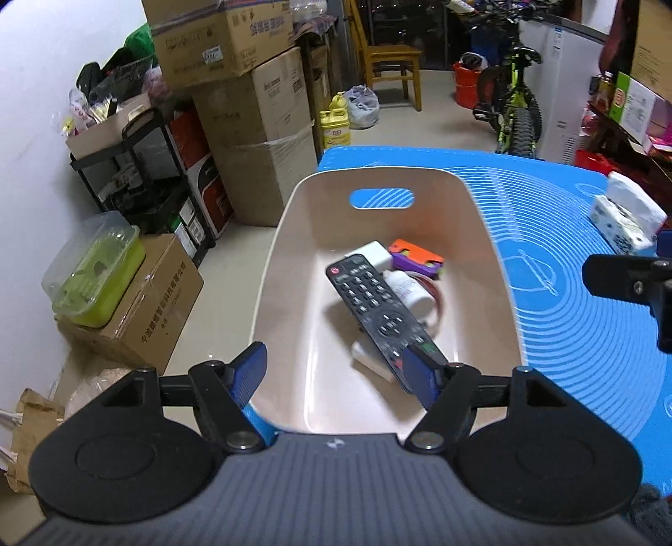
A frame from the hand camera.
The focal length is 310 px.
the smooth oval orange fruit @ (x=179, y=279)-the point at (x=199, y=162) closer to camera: can't see any smooth oval orange fruit
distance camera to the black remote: 12.0 inches
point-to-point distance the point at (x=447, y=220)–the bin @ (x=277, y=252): 8.6 inches
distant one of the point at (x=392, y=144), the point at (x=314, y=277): the point at (x=392, y=144)
